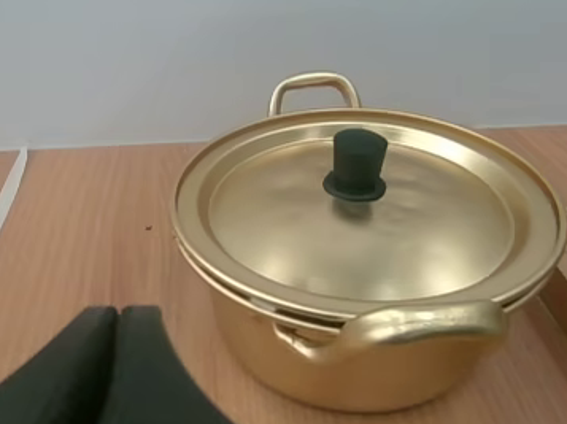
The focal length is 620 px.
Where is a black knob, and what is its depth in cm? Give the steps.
Location: (354, 180)
Opposite edges: (354, 201), (357, 129)
Apparent size = sqrt((357 - 354)^2 + (201 - 129)^2) = 72 px
Real size: about 3.1 cm
Distance from the camera = focal length * real size / apparent size = 620 * 3.1 / 72 = 26.7 cm
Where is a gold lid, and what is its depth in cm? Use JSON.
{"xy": [464, 224], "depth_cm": 25.9}
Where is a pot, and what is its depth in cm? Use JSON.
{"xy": [366, 243], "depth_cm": 25.0}
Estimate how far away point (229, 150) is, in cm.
32.8
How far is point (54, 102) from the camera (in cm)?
47.8
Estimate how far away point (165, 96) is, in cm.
47.5
